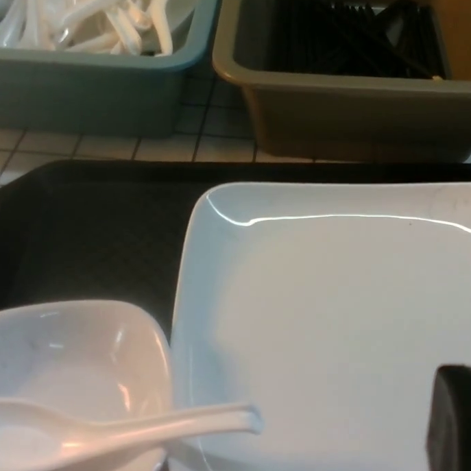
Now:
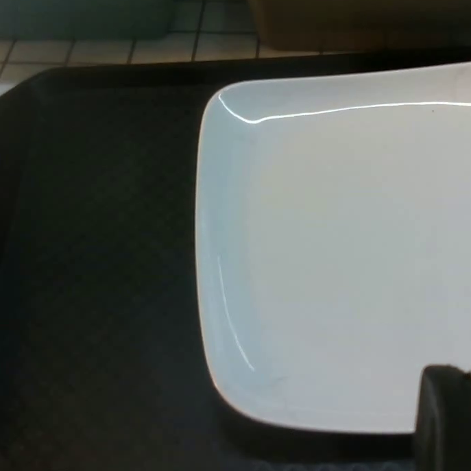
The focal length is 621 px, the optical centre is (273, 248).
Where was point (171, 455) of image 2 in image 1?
out of view
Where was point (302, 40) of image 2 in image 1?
[297, 148]
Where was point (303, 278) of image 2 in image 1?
[287, 376]
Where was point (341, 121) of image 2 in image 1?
[330, 225]
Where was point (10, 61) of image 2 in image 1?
[19, 149]
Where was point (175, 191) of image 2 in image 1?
[168, 284]
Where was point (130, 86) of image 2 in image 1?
[132, 180]
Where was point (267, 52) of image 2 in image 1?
[263, 157]
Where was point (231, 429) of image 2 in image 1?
out of view
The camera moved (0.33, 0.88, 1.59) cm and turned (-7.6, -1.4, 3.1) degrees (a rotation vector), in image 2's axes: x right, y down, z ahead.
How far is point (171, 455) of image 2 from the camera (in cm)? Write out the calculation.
Same point in image 1: out of view, so can't triangulate
Depth ≈ 30.8 cm
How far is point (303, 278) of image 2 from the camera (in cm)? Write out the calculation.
Same point in image 1: (287, 376)
Lens distortion: small
Corrected for the turn = (287, 376) rotated by (7.6, 1.4, -3.1) degrees = (306, 291)
Disparity in y = 291 − 278 = 13 px
Pixels from centre = 291 − 248 = 43 px
Depth = (focal length × move down − pixels from centre × move ahead) ÷ disparity = (621 × 0.88 − 43 × 1.59) ÷ 13 = (546.48 − 68.37) ÷ 13 = 478.11 ÷ 13 = 36.8 cm
